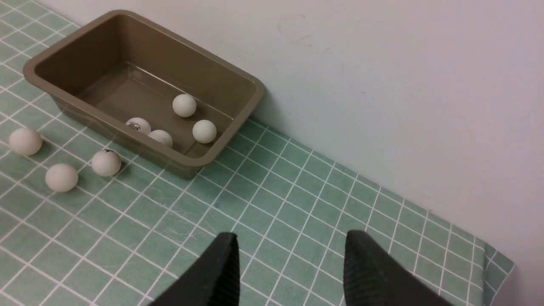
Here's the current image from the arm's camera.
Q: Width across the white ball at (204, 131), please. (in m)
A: 0.038m or so.
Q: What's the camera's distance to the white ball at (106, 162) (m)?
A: Roughly 0.548m from the viewpoint.
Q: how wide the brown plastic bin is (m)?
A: Something like 0.214m.
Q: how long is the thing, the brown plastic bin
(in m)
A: It's about 0.303m long.
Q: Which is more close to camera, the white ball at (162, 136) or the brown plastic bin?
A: The white ball is nearer the lens.
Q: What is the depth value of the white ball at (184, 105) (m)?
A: 0.664m or so.
